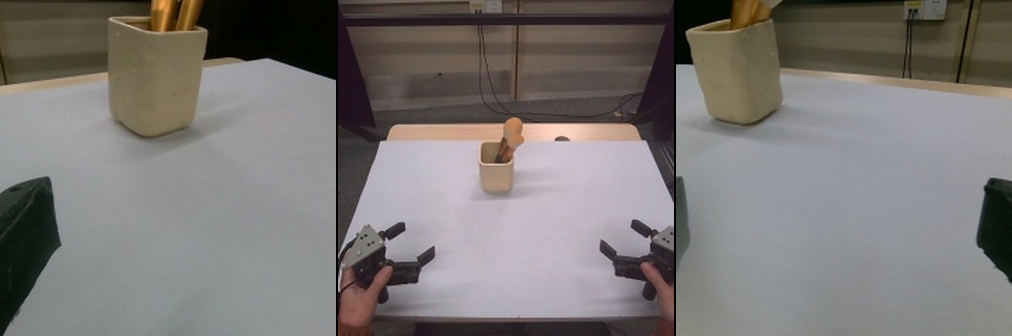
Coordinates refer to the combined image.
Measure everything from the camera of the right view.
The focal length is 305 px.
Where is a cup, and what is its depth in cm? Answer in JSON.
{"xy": [737, 69], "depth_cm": 32.6}
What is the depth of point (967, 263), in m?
0.181
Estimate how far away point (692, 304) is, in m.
0.176
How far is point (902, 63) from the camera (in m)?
1.445
